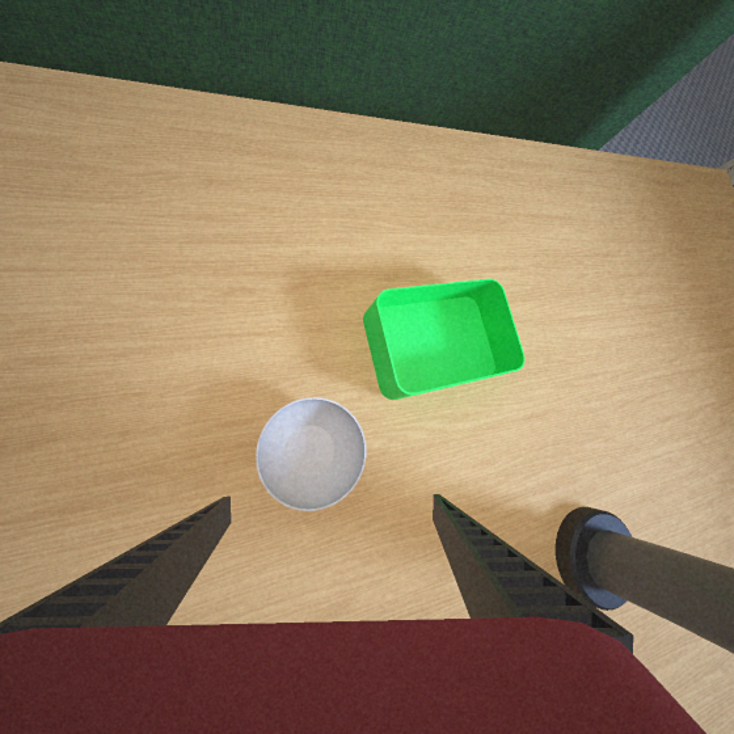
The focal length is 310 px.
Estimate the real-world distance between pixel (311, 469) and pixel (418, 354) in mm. roughly 149 mm
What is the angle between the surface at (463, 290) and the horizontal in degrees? roughly 90°
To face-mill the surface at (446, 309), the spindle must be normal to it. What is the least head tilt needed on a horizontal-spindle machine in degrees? roughly 90°
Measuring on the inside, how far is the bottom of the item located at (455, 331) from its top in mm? roughly 40 mm
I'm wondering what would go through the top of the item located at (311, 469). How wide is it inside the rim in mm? roughly 80 mm
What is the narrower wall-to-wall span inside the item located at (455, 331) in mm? roughly 91 mm
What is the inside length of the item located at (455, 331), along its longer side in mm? roughly 135 mm
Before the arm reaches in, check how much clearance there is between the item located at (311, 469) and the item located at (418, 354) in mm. roughly 42 mm
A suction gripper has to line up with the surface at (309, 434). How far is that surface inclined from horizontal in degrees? roughly 0°
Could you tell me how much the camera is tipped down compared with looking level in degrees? roughly 69°
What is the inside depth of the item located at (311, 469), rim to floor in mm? roughly 27 mm
